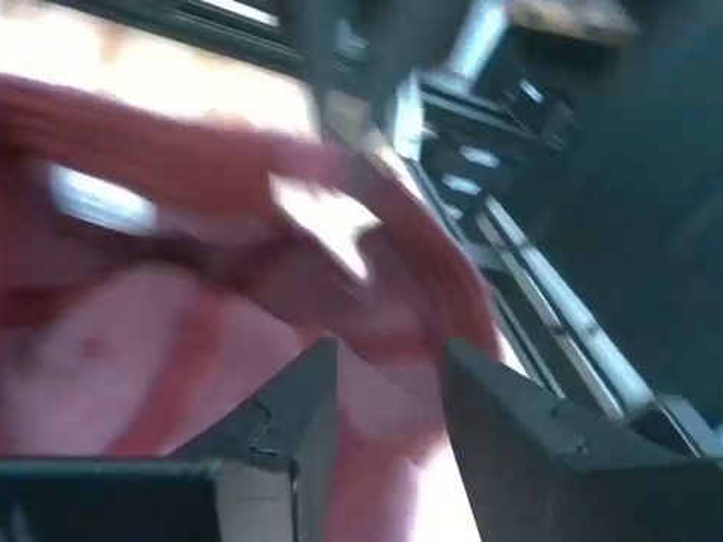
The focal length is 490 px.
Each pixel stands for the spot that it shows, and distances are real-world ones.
Operator: Determine the distance from pixel (128, 39) to pixel (493, 435).
Robot: ~43.4 cm
Operator: Guess how far pixel (604, 301) is from the lens.
Robot: ~205.8 cm
Operator: Check if pixel (327, 347) is closer to camera than pixel (523, 124).
Robot: Yes
Operator: What is the Euclidean distance between pixel (681, 214) and pixel (604, 301)?
Robot: ~45.5 cm
Operator: Find the distance between pixel (681, 214) and the camera.
Robot: ~178.3 cm
Operator: how far away is pixel (502, 383) from the camera in this shot
Robot: ~8.1 cm
Operator: What's the z-distance of pixel (128, 39) from the camera?
Robot: ~39.1 cm
Operator: For this image, determine the depth of pixel (493, 435).
Robot: ~7.8 cm
